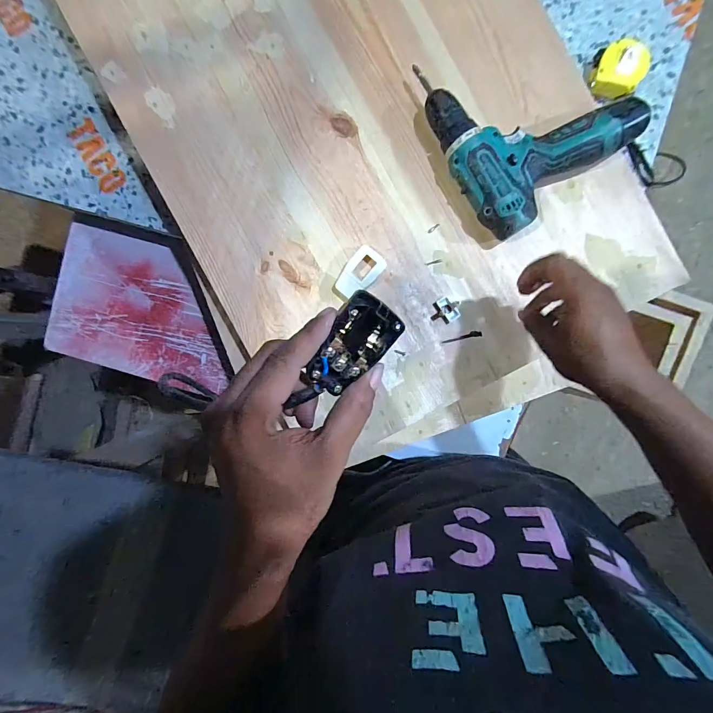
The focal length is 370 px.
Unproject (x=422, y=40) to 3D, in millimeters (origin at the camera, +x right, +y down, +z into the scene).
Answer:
(80, -386, 454)

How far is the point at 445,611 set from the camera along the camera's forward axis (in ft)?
0.71

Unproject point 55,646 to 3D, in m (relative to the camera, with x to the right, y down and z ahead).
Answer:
(-0.447, 0.431, 0.553)

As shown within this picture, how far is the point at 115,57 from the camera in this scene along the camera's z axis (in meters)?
0.48

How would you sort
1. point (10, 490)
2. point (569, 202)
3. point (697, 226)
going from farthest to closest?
point (697, 226) → point (10, 490) → point (569, 202)

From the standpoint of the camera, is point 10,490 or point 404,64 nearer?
point 404,64

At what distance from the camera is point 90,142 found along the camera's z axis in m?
0.56

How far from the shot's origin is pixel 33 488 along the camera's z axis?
1.826 feet

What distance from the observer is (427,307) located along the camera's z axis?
1.511ft

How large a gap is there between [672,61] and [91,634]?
1.18 meters

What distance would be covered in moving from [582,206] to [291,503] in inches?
18.87

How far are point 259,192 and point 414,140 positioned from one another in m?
0.20

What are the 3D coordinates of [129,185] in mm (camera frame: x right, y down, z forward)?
(-343, -258, 560)

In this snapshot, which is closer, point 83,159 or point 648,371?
point 648,371

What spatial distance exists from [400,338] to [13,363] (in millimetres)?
1692

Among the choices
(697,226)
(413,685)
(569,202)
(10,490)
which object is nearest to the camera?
(413,685)

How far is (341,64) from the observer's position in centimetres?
45.9

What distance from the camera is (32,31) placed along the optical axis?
0.56 metres

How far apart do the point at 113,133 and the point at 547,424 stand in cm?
142.9

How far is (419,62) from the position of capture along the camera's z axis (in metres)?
0.45

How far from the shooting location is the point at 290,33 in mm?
466

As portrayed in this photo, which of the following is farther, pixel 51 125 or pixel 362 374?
pixel 51 125

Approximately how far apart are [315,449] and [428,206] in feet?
1.21
